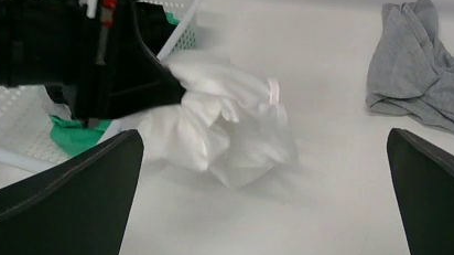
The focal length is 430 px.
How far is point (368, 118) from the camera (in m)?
0.578
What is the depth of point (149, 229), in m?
0.533
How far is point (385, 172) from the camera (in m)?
0.522
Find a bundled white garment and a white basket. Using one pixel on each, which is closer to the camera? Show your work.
Bundled white garment: at (227, 130), depth ~ 36.9 cm
White basket: at (2, 125), depth ~ 63.6 cm
Compare the depths: 36.9 < 63.6
Answer: bundled white garment
